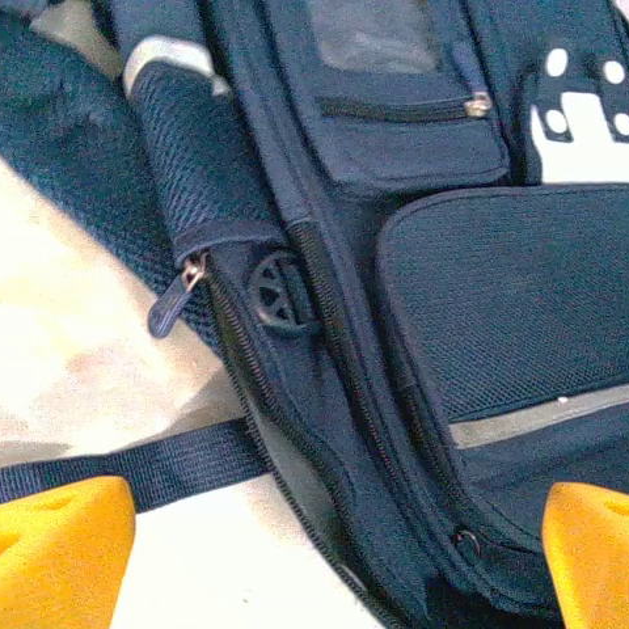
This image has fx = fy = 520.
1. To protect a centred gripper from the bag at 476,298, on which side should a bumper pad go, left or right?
right
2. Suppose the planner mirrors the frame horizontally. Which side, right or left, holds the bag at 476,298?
left
